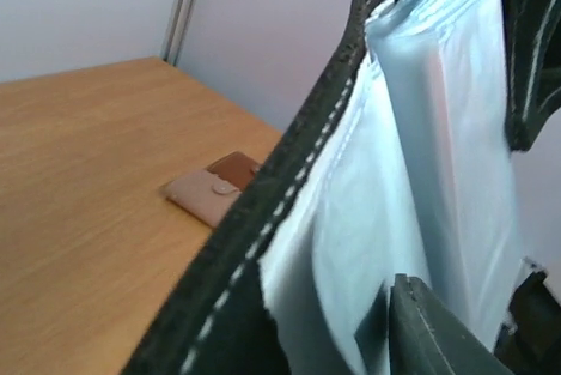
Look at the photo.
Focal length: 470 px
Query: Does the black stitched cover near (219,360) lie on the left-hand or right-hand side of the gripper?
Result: left
